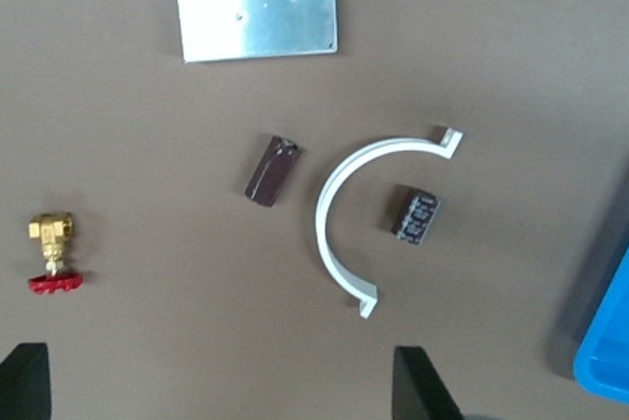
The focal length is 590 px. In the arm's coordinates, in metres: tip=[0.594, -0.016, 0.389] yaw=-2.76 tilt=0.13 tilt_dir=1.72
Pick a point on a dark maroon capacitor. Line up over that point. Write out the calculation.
Dark maroon capacitor: at (277, 161)
Where the gripper would land: (259, 132)
Error right in the image ≈ 0.017 m
Error up in the image ≈ -0.023 m
Image right, in the arm's axes = (cos(yaw), sin(yaw)) = (cos(-2.76), sin(-2.76)) = (-0.928, -0.372)
Image up, in the arm's axes = (-sin(yaw), cos(yaw)) = (0.372, -0.928)
Move = error right · image right + error up · image up = 0.017 · (-0.928, -0.372) + (-0.023) · (0.372, -0.928) = (-0.024, 0.015) m
Goal = tip + move = (0.594, -0.016) + (-0.024, 0.015) = (0.570, -0.001) m
Distance to move = √((-0.024)² + 0.015²) = 0.028 m
Lined up to begin with (within 0.02 m)? 0.028 ≥ 0.02, so no
